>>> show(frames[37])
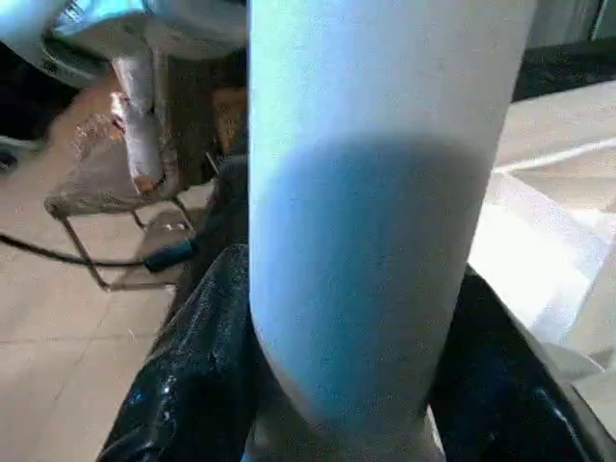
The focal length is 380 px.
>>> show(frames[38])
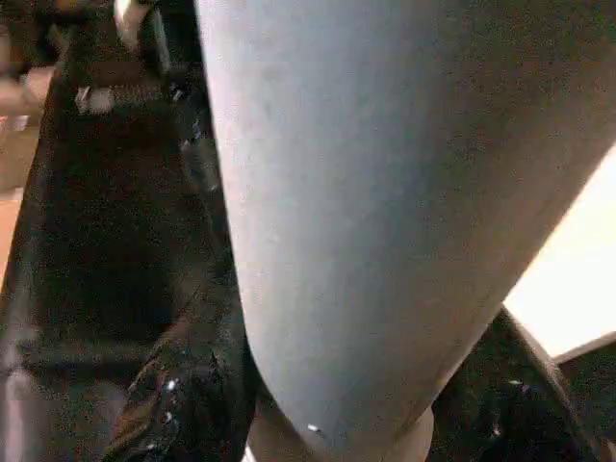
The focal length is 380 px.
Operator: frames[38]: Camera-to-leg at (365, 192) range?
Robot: Depth: 0.045 m.
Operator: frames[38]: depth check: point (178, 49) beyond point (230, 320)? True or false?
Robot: True.
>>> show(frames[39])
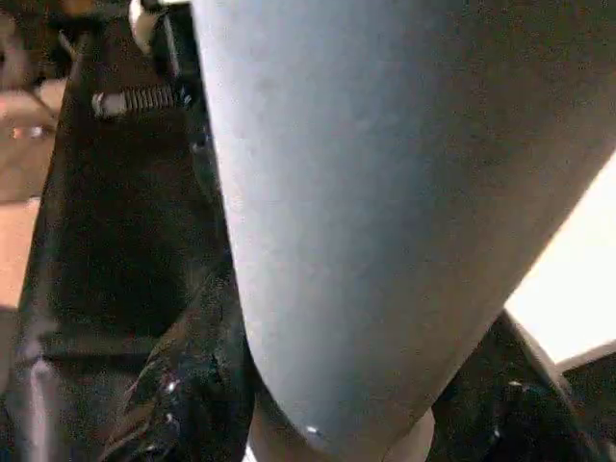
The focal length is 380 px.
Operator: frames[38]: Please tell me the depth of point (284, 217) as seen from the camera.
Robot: Looks like 0.051 m.
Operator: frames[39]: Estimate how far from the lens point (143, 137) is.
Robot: About 0.266 m from the camera.
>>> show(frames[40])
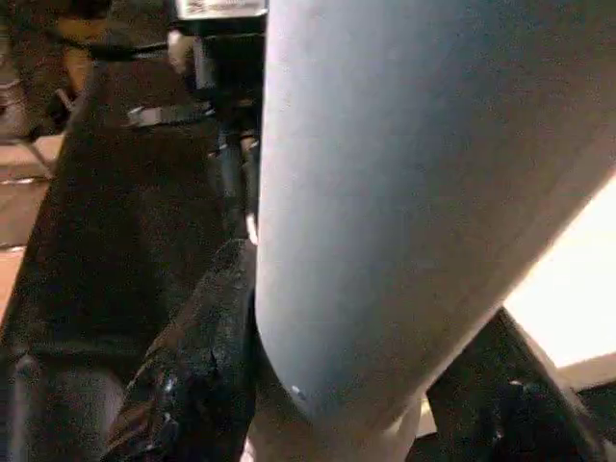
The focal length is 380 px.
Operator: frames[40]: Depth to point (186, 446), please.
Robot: Point (186, 446) sits about 0.062 m away.
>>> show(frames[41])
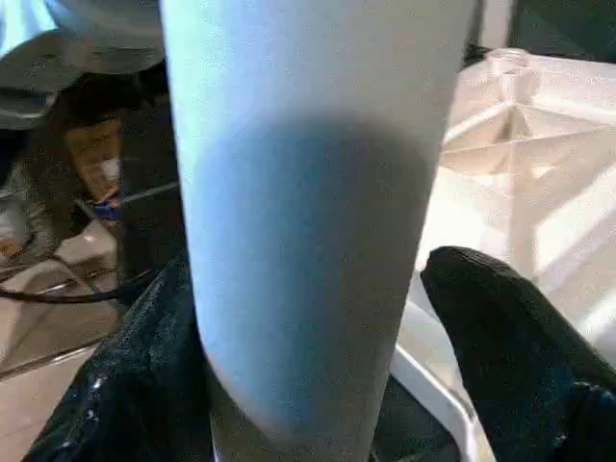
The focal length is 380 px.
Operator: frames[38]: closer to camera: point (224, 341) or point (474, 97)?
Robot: That's point (474, 97).
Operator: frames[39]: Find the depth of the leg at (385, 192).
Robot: Depth: 0.044 m.
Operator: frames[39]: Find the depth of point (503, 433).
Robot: I'd estimate 0.068 m.
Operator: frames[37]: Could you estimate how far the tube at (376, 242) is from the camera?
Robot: Roughly 0.055 m.
